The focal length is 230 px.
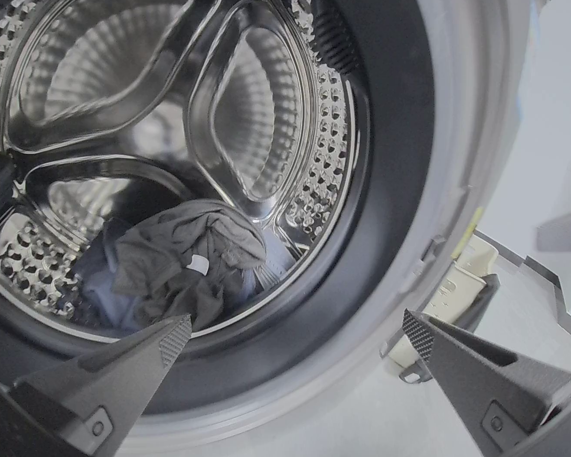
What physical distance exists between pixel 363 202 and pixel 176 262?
19.6 centimetres

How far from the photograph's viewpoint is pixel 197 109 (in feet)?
0.906

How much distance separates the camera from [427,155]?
9.9 centimetres

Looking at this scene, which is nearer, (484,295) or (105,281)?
(105,281)

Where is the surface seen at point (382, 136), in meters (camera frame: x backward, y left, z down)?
(-0.120, -0.057, -0.054)

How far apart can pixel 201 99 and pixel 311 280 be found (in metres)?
0.273

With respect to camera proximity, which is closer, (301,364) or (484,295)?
(301,364)

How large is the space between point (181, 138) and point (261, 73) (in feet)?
0.527

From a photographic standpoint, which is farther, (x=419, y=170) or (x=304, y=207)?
(x=304, y=207)

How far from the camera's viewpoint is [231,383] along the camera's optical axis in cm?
16.8

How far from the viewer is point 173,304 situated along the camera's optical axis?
0.214 metres

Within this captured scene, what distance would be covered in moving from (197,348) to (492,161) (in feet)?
1.036

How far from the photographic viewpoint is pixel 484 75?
0.088 m

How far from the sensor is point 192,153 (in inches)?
12.15

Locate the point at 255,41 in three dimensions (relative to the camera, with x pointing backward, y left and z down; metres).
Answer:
(-0.264, 0.047, -0.272)

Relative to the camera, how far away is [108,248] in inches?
9.92

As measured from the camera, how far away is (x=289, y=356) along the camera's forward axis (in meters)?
0.176

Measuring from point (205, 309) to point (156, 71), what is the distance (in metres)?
0.293

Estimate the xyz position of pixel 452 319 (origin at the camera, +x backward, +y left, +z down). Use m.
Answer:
(-0.431, -0.382, 0.221)

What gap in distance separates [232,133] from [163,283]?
237 mm

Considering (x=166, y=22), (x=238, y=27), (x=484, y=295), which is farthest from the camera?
(x=484, y=295)

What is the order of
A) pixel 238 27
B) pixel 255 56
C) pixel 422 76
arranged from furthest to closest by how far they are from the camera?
pixel 255 56 > pixel 238 27 > pixel 422 76

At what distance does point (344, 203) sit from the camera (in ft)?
0.588
